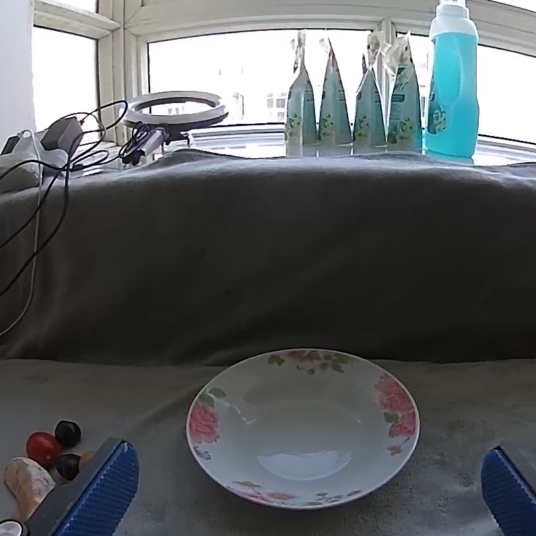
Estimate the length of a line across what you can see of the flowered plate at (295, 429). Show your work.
Physical span ≈ 17.6 cm
Edge pixels: (186, 428), (418, 428)
Apparent span = 418 − 186 = 232 px
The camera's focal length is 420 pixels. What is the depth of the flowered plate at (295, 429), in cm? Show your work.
Distance = focal length × physical span ÷ apparent span = 420 × 17.6 ÷ 232 = 31.9 cm
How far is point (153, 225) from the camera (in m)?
0.384
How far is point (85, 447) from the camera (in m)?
0.314
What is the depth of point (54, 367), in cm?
41.0
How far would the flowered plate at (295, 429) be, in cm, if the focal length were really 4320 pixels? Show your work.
Distance = focal length × physical span ÷ apparent span = 4320 × 17.6 ÷ 232 = 327.7 cm
